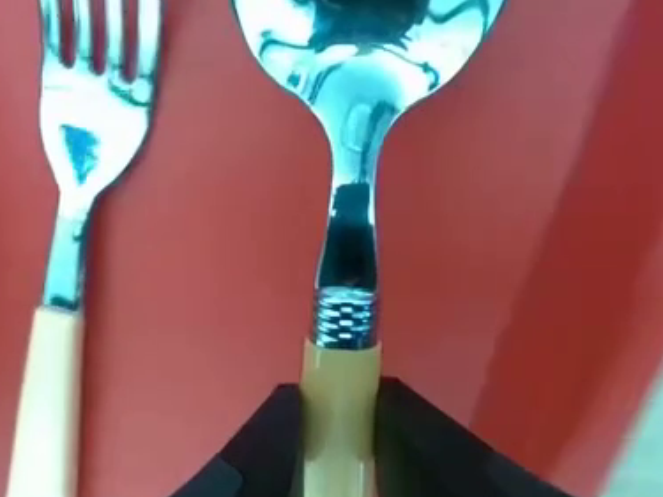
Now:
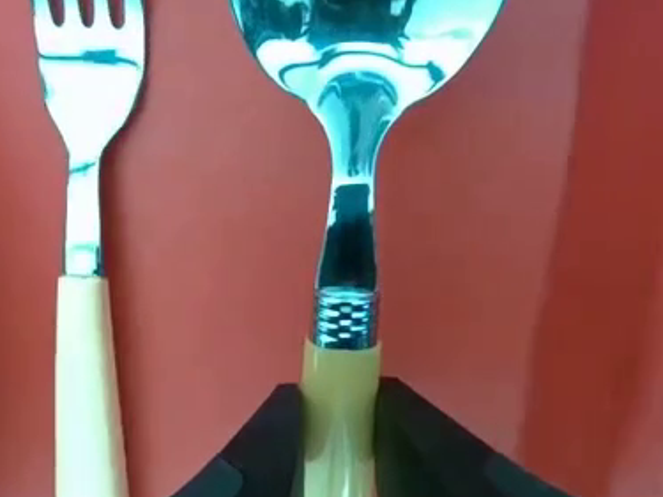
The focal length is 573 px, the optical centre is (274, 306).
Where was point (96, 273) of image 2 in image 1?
[72, 307]
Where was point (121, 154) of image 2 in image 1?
[115, 197]
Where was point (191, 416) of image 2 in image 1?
[148, 442]
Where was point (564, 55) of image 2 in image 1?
[547, 194]
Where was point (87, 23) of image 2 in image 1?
[97, 72]
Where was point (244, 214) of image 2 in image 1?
[228, 273]
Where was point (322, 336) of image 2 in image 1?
moved
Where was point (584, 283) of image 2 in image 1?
[523, 390]
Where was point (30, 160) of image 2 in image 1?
[20, 180]
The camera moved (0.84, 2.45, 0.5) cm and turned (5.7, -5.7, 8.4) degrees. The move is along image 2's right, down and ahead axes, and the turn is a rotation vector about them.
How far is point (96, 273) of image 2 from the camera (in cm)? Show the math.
In image 1: (72, 307)
Lens distortion: small
With the camera's turn undone = (72, 307) rotated by (-5.7, 5.7, -8.4) degrees = (139, 388)
Parallax in y = 388 − 273 = 115 px
Pixels from centre = 388 − 306 = 82 px
Depth = (focal length × move down − pixels from centre × move ahead) ÷ parallax = (573 × 2.45 − 82 × 0.5) ÷ 115 = (1403.85 − 41) ÷ 115 = 1362.85 ÷ 115 = 11.9 cm
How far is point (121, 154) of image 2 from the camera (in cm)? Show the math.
In image 1: (115, 197)
Lens distortion: small
With the camera's turn undone = (115, 197) rotated by (-5.7, 5.7, -8.4) degrees = (167, 276)
Parallax in y = 276 − 154 = 122 px
Pixels from centre = 276 − 306 = -30 px
Depth = (focal length × move down − pixels from centre × move ahead) ÷ parallax = (573 × 2.45 − (-30) × 0.5) ÷ 122 = (1403.85 − (-15)) ÷ 122 = 1418.85 ÷ 122 = 11.6 cm
